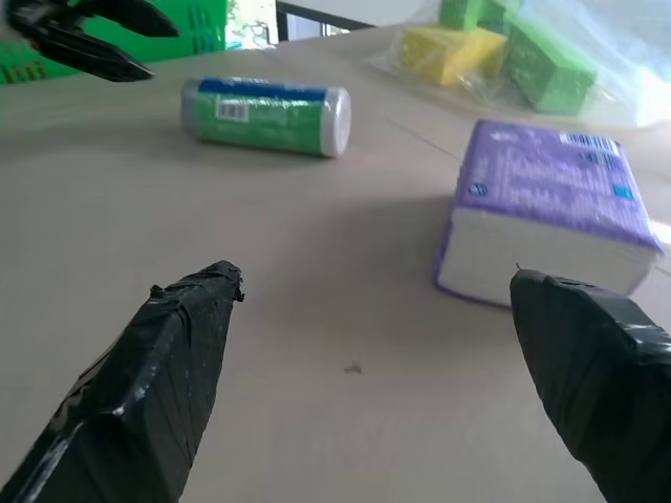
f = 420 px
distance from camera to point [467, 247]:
20 cm
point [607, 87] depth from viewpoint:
37 cm
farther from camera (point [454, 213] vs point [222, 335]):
Point [454, 213]
